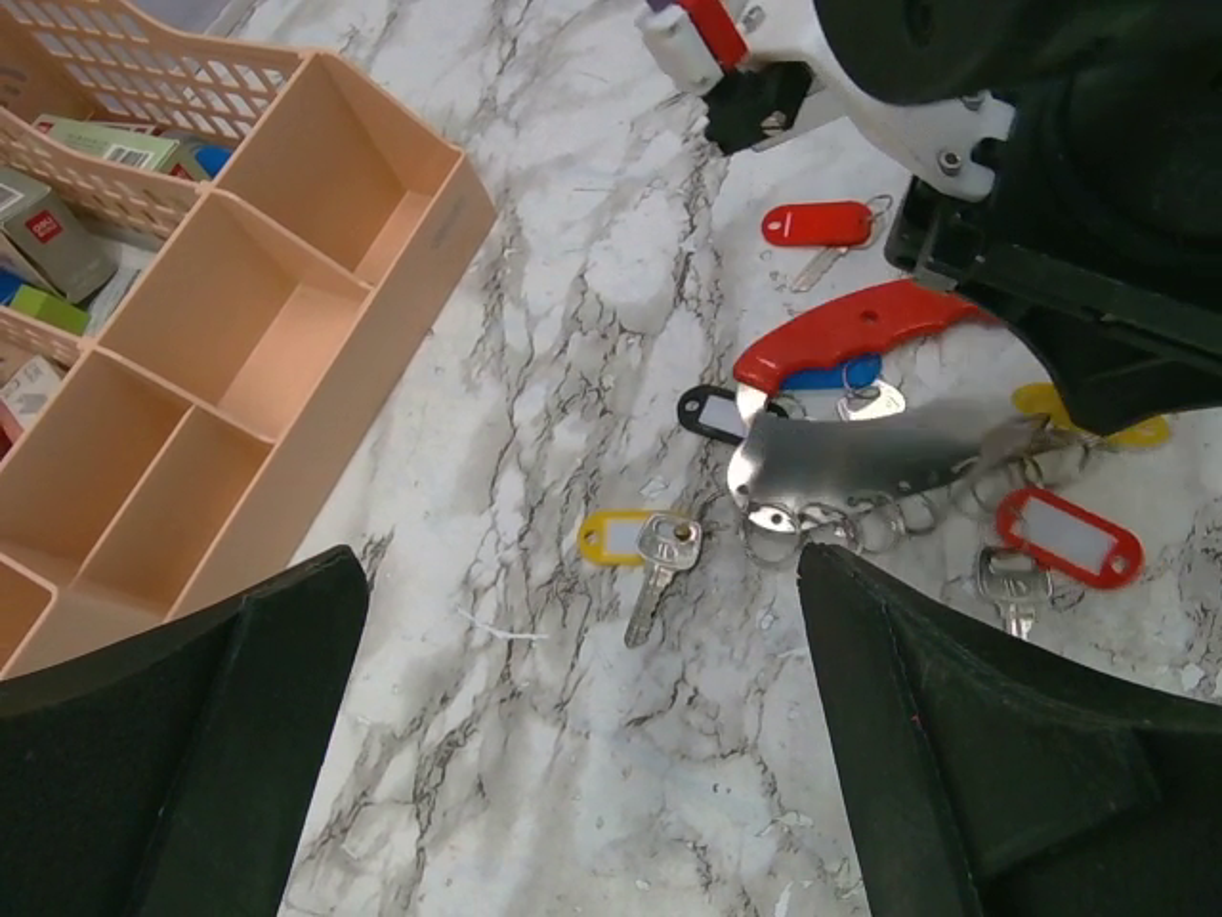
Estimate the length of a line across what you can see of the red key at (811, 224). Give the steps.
Real span: about 4.9 cm
Endpoints: (762, 224), (873, 224)
Apparent span = 873 - 762 = 111 px
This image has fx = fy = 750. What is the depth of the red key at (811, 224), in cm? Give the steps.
Depth = focal length * real span / apparent span = 750 * 4.9 / 111 = 33.1 cm
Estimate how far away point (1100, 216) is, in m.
0.157
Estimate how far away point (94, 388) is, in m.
0.290
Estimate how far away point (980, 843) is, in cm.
7.9
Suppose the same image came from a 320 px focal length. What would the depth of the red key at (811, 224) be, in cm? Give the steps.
Depth = focal length * real span / apparent span = 320 * 4.9 / 111 = 14.1 cm
